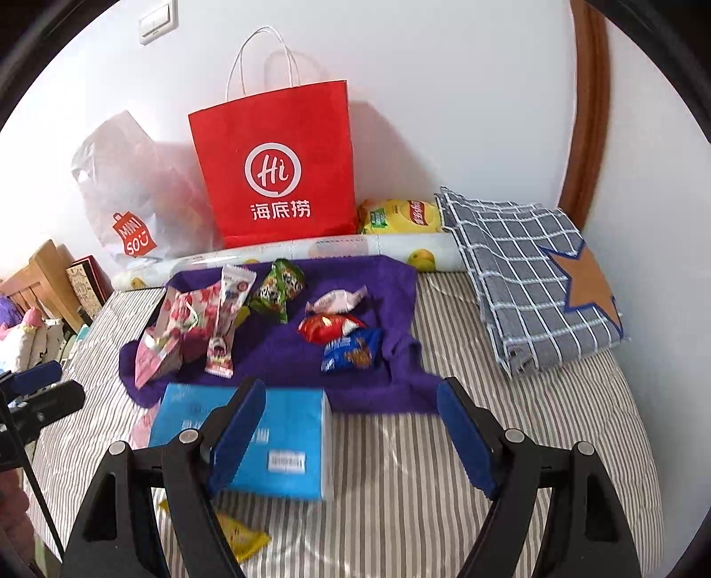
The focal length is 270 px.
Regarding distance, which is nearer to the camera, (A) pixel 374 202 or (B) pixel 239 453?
(B) pixel 239 453

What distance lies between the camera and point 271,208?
378 mm

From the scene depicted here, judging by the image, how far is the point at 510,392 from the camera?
24.6 cm

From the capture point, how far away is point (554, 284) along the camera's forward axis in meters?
0.309

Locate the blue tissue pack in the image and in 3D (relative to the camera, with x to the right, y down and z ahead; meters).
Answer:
(285, 445), at (-0.046, 0.095, 0.169)

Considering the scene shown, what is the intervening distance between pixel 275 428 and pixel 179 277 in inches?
12.57

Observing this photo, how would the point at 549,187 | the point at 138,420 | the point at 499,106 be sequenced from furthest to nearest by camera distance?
the point at 549,187
the point at 499,106
the point at 138,420

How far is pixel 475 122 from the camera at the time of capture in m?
0.359

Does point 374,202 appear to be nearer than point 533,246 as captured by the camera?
No

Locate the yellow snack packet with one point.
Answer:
(242, 538)

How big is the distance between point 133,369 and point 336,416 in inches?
9.97

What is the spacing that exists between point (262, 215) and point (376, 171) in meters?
0.213

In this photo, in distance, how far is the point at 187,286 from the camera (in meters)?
0.377

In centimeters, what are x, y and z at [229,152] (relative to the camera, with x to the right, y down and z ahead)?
(-17.1, -21.9, 31.0)

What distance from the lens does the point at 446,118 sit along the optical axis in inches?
14.24

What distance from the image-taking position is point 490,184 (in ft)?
1.452

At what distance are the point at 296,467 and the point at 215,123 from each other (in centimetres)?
40.3

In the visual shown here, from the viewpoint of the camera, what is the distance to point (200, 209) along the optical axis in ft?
1.333

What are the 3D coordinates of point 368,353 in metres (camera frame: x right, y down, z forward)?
(0.017, 0.045, 0.275)
